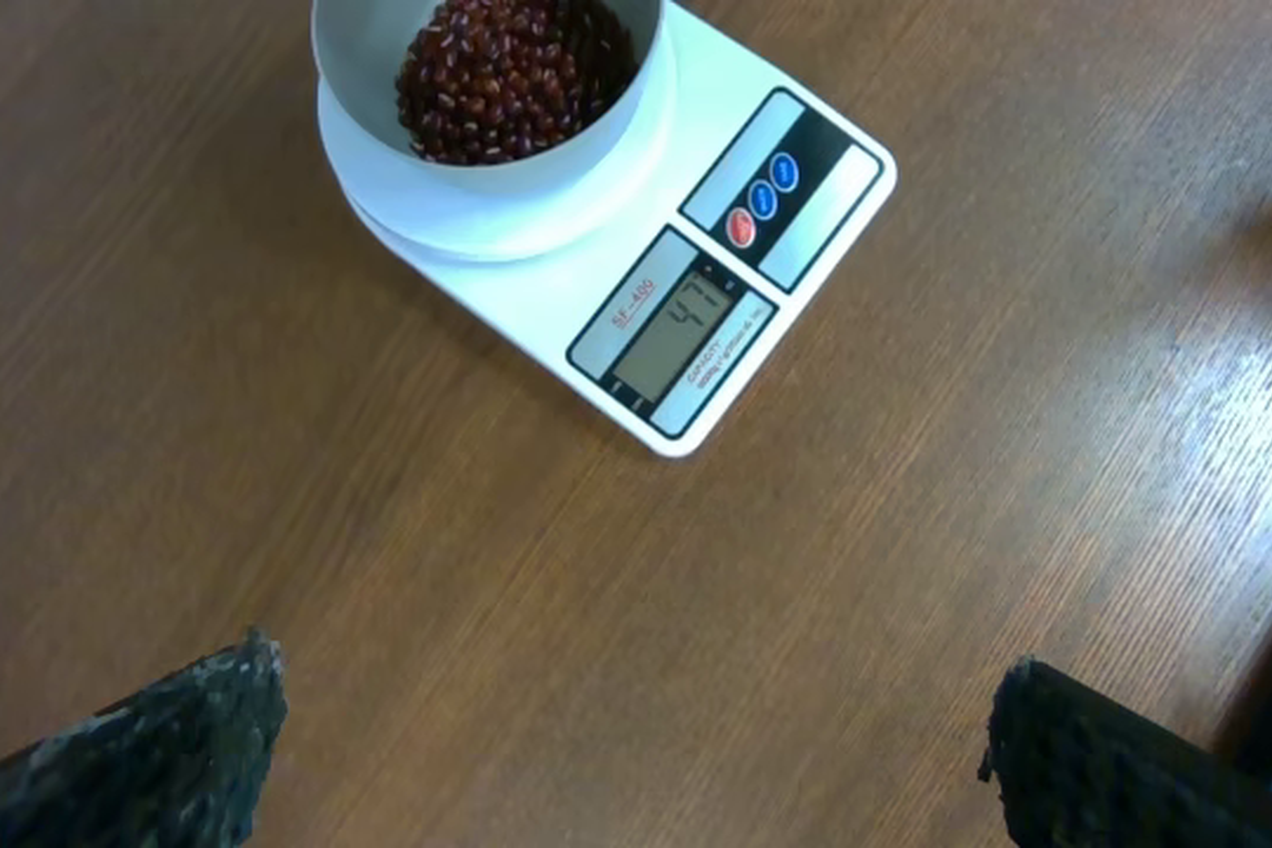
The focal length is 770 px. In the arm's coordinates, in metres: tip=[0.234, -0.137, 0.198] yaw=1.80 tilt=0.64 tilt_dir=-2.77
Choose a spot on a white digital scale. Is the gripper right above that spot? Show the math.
White digital scale: pixel (705, 307)
Spot straight below the gripper: (700, 608)
Gap right in the picture ≈ 0.003 m
Gap up in the picture ≈ 0.115 m
Picture right, in the arm's axes = (cos(yaw), sin(yaw)) = (cos(1.80), sin(1.80)) = (-0.227, 0.974)
Picture up, in the arm's axes = (-sin(yaw), cos(yaw)) = (-0.974, -0.227)
Move = gap right * picture right + gap up * picture up = 0.003 * (-0.227, 0.974) + 0.115 * (-0.974, -0.227) = (-0.113, -0.023) m
Target = tip + move = (0.234, -0.137) + (-0.113, -0.023) = (0.121, -0.160) m
Length of the move = sqrt((-0.113)^2 + (-0.023)^2) = 0.115 m
Lined up (within 0.02 m)? 0.115 >= 0.02, so no
